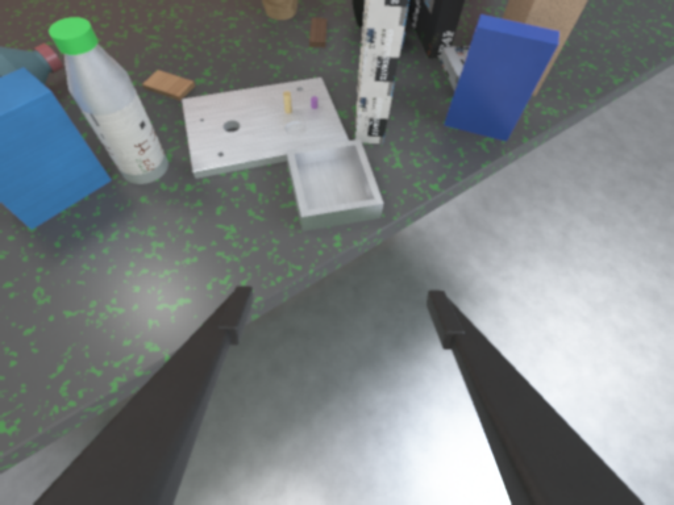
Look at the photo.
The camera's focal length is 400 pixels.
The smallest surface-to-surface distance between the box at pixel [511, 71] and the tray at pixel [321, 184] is 12.1cm.
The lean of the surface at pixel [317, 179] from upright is 90°.
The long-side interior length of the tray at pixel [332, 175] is 7.7cm.
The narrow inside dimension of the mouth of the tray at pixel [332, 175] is 6.9cm.
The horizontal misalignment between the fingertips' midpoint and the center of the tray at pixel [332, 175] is 21.9cm.
